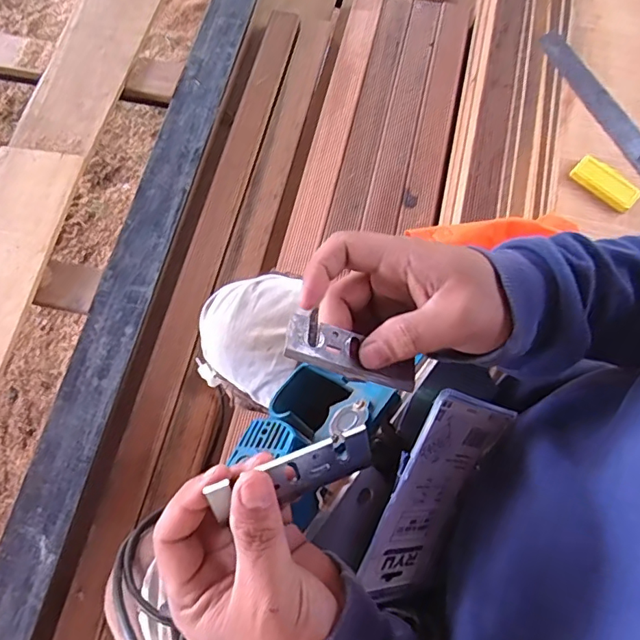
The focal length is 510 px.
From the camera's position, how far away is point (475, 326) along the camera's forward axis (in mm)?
266

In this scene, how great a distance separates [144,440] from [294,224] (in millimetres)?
501

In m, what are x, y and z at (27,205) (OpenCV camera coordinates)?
(-0.563, -0.221, 0.974)

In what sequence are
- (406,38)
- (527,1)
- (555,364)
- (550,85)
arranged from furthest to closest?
(406,38)
(527,1)
(550,85)
(555,364)

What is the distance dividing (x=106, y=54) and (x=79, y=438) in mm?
807

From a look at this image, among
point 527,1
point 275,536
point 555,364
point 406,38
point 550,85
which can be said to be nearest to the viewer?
point 275,536

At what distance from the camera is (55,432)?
0.83 m

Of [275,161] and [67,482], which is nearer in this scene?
[67,482]

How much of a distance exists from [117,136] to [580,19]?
191.9 cm

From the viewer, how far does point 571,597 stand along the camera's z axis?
26.2 cm

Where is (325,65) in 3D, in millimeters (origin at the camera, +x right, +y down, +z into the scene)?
(14, -610, 1210)

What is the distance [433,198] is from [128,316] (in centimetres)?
63.2

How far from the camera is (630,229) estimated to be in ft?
2.27

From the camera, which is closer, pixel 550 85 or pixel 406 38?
pixel 550 85

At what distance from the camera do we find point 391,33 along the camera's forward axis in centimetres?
118.8

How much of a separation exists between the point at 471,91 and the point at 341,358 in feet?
3.16

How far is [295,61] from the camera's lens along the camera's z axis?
48.75 inches

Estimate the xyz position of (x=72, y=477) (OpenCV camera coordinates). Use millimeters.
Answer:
(-395, 251, 807)

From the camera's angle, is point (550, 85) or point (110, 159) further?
point (110, 159)

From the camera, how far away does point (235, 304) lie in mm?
462

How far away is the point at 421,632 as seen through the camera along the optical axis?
14.04 inches

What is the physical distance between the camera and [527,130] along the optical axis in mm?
778

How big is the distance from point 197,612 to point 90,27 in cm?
123.8
